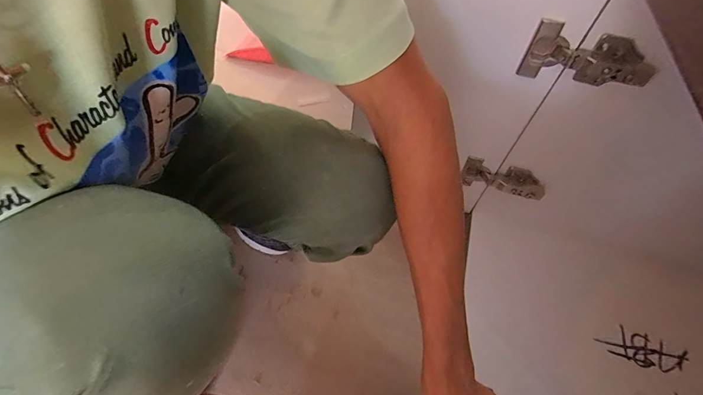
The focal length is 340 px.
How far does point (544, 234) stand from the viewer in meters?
0.618

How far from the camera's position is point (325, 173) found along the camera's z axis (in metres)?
0.278

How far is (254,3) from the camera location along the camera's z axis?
23.4 centimetres

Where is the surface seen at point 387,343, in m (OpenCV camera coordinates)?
(0.057, 0.232, 0.550)

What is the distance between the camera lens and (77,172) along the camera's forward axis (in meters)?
0.188

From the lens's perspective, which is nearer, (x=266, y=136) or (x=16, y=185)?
(x=16, y=185)

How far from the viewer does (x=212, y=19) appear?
24.6 cm

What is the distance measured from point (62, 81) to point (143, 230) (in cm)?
9.5

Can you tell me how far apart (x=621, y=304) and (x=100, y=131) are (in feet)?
2.264

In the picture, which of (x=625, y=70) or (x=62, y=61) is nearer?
(x=62, y=61)

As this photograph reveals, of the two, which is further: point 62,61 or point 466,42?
point 466,42

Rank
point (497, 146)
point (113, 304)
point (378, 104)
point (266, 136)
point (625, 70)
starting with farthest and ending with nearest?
1. point (497, 146)
2. point (625, 70)
3. point (266, 136)
4. point (378, 104)
5. point (113, 304)

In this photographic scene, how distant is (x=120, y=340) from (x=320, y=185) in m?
0.168

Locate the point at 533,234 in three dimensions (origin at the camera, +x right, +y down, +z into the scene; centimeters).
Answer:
(32.8, 6.6, 62.4)

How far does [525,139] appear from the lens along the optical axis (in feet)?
1.748

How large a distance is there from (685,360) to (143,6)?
2.474ft

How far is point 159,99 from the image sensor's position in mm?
233

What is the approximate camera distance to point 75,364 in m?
0.136

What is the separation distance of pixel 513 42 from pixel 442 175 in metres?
0.216

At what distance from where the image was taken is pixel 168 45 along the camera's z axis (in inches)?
8.39

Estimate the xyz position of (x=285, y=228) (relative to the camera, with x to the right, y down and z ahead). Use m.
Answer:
(-0.056, 0.027, 0.292)

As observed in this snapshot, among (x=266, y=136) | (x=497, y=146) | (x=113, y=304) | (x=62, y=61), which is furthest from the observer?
(x=497, y=146)

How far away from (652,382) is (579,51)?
0.459 m
